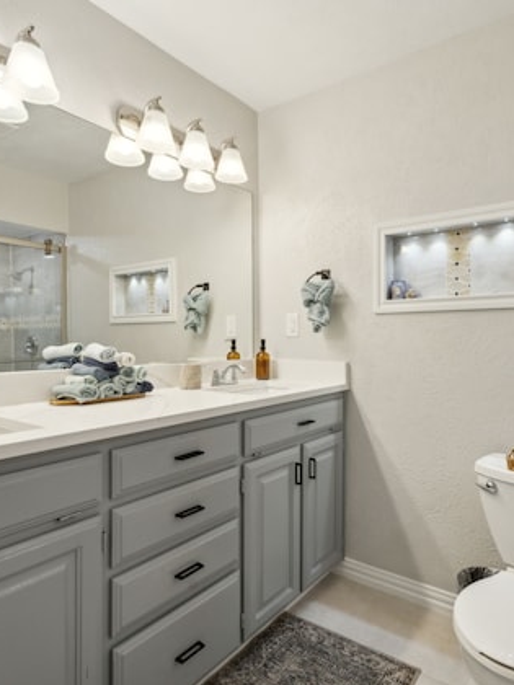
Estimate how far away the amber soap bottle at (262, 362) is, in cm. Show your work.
Opposite edges: (263, 338), (262, 380)
Physical size ≈ 21.5 cm
Size in pixels = √((263 - 262)² + (380 - 338)²) = 42 px
Focal length ≈ 440 px
Distance = focal length × physical size / size in pixels = 440 × 21.5 / 42 = 225.2 cm
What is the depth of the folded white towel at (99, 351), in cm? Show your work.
Opposite edges: (82, 348), (117, 357)
Physical size ≈ 13.1 cm
Size in pixels = √((117 - 82)² + (357 - 348)²) = 36 px
Distance = focal length × physical size / size in pixels = 440 × 13.1 / 36 = 160.1 cm
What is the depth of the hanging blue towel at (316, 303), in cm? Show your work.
Opposite edges: (323, 272), (312, 331)
Physical size ≈ 28.1 cm
Size in pixels = √((323 - 312)² + (331 - 272)²) = 60 px
Distance = focal length × physical size / size in pixels = 440 × 28.1 / 60 = 206.1 cm
